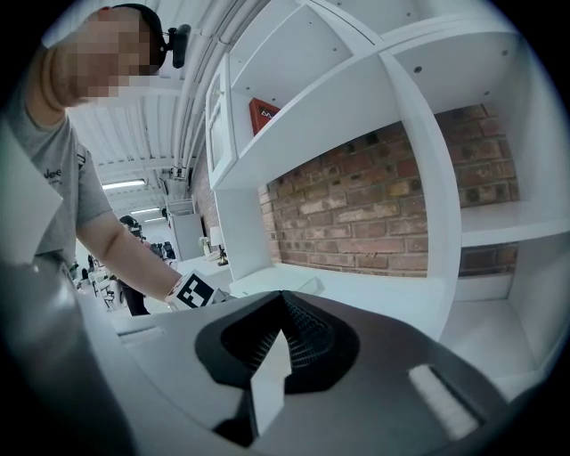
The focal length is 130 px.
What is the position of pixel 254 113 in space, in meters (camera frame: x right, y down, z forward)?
(-0.109, -0.394, 0.381)

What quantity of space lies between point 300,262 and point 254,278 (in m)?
0.25

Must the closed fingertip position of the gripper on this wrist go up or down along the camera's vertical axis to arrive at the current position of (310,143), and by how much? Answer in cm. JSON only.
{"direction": "up", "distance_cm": 29.2}

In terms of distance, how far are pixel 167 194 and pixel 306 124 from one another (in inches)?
193.26

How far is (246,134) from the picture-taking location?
0.38 meters

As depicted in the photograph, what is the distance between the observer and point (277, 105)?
0.47m

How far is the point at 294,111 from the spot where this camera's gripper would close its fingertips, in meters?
0.29

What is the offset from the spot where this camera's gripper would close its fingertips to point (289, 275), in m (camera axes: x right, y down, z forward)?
(0.025, 0.155, 0.448)

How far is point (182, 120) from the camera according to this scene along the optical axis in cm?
143.3

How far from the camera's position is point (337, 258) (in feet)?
1.73

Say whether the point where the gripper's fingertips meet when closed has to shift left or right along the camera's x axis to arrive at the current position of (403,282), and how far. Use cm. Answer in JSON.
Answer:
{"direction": "right", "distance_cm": 33.9}

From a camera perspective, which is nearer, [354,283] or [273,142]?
[273,142]

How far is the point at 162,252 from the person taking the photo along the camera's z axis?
11.344 feet

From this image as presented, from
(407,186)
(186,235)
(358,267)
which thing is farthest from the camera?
(186,235)

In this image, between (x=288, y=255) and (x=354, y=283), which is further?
(x=288, y=255)

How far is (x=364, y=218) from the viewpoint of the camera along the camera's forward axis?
0.42m

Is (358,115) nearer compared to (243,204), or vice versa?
(358,115)

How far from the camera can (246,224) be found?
0.67 m

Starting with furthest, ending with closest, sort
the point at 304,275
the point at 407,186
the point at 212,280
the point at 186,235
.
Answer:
the point at 186,235 > the point at 212,280 > the point at 304,275 > the point at 407,186

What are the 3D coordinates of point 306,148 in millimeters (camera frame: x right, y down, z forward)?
(64, -239, 373)

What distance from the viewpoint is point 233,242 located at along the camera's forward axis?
620 mm

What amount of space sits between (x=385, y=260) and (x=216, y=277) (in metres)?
1.17

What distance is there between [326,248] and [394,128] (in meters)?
0.50

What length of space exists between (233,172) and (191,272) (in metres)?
0.36

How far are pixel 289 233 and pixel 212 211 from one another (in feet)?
5.02

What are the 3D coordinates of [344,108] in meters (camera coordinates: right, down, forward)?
(0.119, -0.241, 0.208)

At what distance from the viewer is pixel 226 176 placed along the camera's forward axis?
46.5cm
